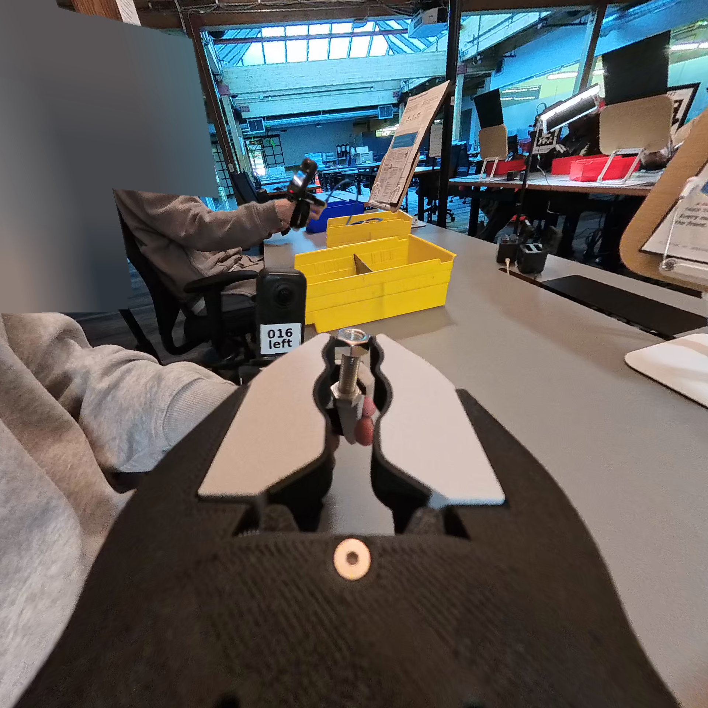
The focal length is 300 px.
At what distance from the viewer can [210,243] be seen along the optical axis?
94.3 cm

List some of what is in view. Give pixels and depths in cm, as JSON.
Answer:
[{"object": "black mat", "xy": [620, 302], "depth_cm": 54.1}, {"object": "threaded shaft", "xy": [348, 370], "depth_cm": 15.2}, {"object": "nut", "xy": [344, 391], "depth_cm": 16.1}, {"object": "yellow divided bin", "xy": [383, 291], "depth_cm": 54.3}, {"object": "document stand", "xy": [670, 214], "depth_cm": 32.8}]

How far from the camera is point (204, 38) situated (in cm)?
468.0

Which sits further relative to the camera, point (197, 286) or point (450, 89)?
point (450, 89)

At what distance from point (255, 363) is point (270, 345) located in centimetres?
4.0

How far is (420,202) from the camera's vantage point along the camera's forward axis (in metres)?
4.202

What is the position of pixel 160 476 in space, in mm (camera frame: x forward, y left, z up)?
(67, 44, -28)

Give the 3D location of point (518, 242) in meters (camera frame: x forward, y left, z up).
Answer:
(0.744, -0.413, 0.281)

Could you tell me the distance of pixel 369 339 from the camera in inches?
5.64

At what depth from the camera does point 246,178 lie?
8.080 feet

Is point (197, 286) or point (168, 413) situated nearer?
point (168, 413)

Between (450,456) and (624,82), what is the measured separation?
7.489ft

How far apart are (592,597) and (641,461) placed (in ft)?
1.110

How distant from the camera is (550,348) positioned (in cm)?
45.1

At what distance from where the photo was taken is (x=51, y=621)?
0.615 ft

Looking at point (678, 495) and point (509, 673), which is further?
point (678, 495)

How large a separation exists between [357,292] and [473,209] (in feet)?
10.638

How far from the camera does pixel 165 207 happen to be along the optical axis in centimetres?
87.1
